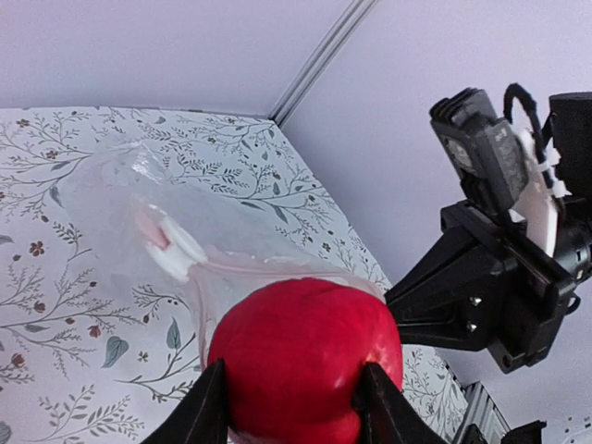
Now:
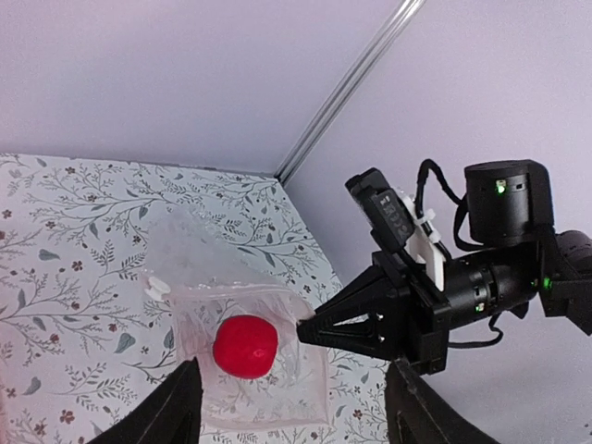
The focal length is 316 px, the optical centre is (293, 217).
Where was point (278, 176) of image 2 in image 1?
[273, 118]
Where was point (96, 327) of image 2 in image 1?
[72, 335]
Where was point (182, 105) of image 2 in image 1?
[163, 31]
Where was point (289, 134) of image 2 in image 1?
[287, 68]
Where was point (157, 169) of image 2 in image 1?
[133, 113]
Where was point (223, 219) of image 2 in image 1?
[219, 168]
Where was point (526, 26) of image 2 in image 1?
out of view
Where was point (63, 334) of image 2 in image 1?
[28, 352]
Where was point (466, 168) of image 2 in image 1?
moved
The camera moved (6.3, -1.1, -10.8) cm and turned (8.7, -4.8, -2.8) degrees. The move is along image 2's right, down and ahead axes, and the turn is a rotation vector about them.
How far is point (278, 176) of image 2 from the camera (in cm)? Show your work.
Match in image 1: (273, 118)
Lens distortion: small
Without the rotation = (273, 118) rotated by (-8.7, 4.8, 2.8) degrees = (303, 169)
Parallax in x = 303 - 278 = 25 px
Pixels from centre = 303 - 293 = 10 px
Depth = (focal length * move right - pixels from centre * move ahead) / parallax = (316 * 6.3 - 10 * (-10.8)) / 25 = (1990.8 - (-108)) / 25 = 2098.8 / 25 = 84.0 cm
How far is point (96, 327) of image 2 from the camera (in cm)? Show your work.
Match in image 1: (72, 335)
Lens distortion: too large to triangulate
Depth ≈ 31.9 cm
